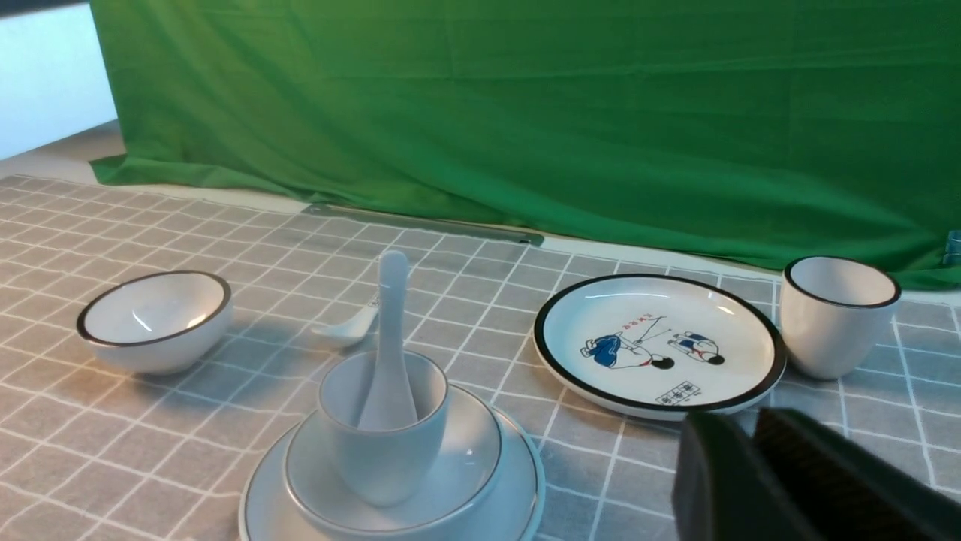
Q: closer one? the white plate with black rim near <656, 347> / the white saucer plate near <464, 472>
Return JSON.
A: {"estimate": "white saucer plate"}
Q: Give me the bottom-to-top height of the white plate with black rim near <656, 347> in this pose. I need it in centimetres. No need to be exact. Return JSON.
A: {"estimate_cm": 2}
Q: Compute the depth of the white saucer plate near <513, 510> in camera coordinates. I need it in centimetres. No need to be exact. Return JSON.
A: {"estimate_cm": 40}
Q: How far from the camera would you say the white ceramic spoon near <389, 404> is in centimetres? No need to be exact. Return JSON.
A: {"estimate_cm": 39}
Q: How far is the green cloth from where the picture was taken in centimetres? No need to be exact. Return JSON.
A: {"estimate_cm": 62}
